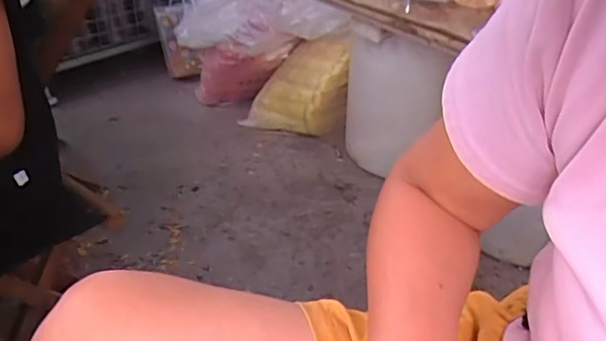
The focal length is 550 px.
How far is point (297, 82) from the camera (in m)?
1.556
